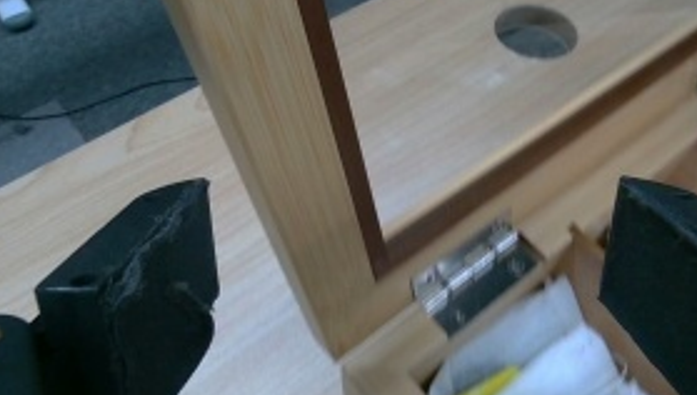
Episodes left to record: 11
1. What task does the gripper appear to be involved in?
It seems to be working at an open wooden box, perhaps to handle its lid or contents, though the exact task isn't clear.
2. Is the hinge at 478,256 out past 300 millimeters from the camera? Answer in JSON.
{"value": false}
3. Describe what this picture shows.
Two dark gripper jaws frame an open wooden box with a framed, see-through lid, a metal hinge and white and yellow items inside, on a light wood-grain table.
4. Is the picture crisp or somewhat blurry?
It is somewhat blurry, with soft detail throughout.
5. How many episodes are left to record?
11 episodes
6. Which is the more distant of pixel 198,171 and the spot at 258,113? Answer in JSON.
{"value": "pixel 198,171"}
